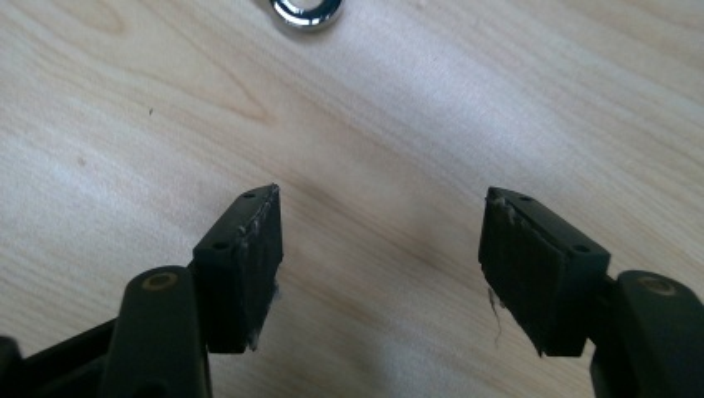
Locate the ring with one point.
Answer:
(308, 9)

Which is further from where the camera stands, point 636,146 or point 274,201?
point 636,146

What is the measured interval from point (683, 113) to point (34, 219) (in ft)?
0.716

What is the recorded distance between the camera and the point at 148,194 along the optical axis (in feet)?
0.358

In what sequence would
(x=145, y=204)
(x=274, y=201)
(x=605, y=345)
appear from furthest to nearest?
(x=145, y=204) > (x=274, y=201) > (x=605, y=345)

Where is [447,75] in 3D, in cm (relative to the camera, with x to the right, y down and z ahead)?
(3.2, -4.1, 11.8)

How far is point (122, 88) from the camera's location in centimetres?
10.7

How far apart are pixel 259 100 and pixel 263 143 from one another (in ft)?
0.044

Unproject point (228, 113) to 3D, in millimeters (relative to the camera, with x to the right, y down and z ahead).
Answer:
(-38, -26, 111)

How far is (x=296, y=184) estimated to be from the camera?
0.375 ft

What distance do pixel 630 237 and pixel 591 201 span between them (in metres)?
0.021

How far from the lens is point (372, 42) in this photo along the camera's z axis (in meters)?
0.115

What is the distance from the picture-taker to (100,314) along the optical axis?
0.109 meters

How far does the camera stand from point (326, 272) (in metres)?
0.117

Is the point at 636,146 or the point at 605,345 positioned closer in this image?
the point at 605,345

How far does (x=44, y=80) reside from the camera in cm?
10.4

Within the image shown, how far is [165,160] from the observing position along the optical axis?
0.109 metres
